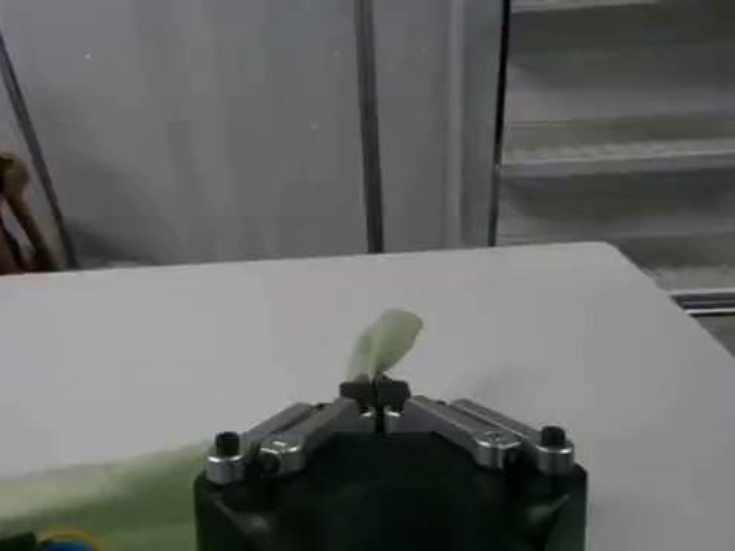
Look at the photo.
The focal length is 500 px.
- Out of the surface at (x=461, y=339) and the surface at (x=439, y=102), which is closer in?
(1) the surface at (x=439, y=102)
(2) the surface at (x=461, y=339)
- 2
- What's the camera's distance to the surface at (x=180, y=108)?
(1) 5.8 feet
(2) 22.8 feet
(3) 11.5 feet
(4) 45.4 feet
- 1
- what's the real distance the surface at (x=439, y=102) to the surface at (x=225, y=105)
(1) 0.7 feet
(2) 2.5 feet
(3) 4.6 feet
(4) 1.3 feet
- 2
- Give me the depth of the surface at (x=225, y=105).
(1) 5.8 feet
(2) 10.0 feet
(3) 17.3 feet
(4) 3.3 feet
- 1
